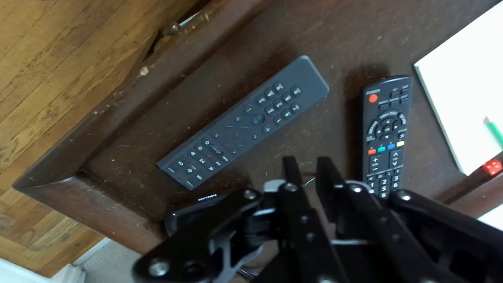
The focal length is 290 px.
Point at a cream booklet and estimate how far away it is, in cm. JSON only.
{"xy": [463, 86], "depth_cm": 30.1}
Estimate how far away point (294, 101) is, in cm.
25.3
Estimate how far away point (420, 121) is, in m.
0.320
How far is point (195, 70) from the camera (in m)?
0.249
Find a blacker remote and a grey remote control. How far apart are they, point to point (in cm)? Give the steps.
Blacker remote: pixel (387, 129), depth ≈ 28.7 cm
Grey remote control: pixel (243, 124), depth ≈ 26.0 cm
Difference across the image ≈ 14.3 cm
Depth difference = 28.7 - 26.0 = 2.7 cm
Distance = √(difference across the image² + depth difference²) = √(14.3² + 2.7²) = 14.6 cm
